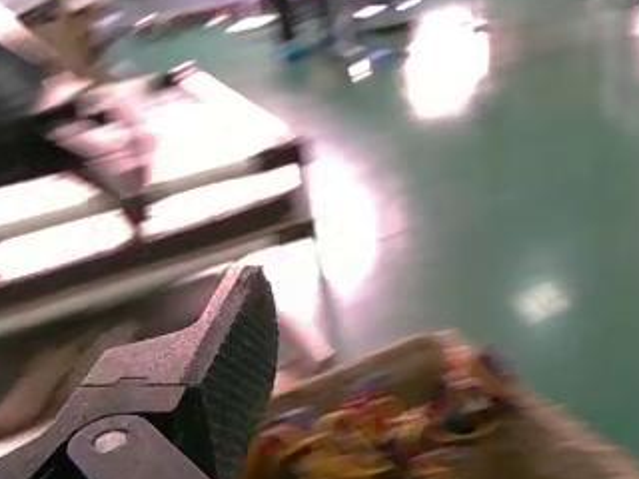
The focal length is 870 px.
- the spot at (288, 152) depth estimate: 1.25 meters
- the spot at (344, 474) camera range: 0.48 meters
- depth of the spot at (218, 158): 1.25 meters
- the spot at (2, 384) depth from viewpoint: 1.65 meters
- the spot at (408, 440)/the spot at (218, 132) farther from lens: the spot at (218, 132)
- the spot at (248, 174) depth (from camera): 1.26 meters
